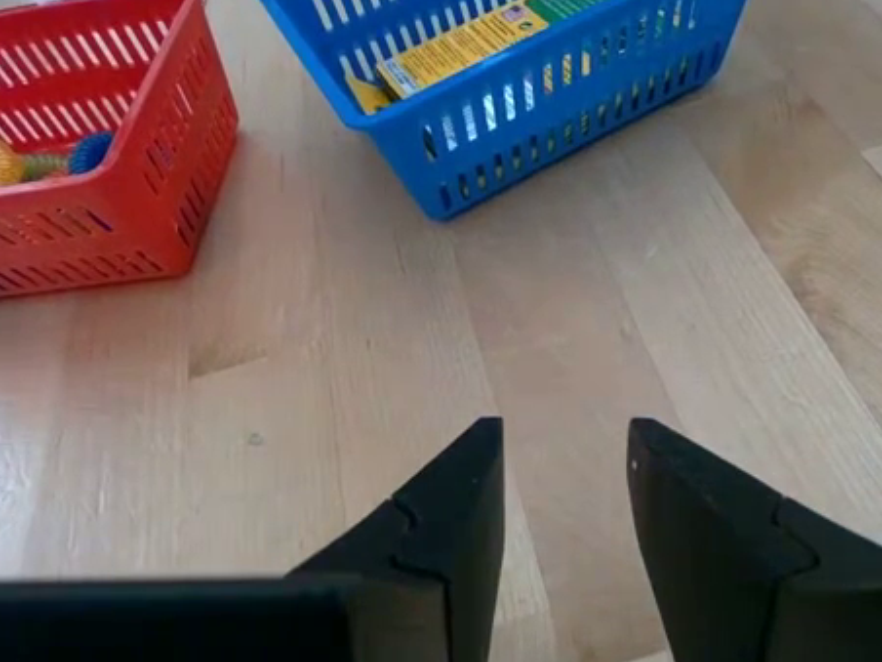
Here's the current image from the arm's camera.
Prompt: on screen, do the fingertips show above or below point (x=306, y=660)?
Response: The fingertips appear above point (x=306, y=660) in the image.

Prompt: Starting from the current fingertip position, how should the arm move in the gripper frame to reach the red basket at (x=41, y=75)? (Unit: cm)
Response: About 20.8 centimetres left, 6.7 centimetres up and 18.7 centimetres forward.

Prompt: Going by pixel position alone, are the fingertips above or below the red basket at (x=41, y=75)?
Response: In the picture, the fingertips are below the red basket at (x=41, y=75).

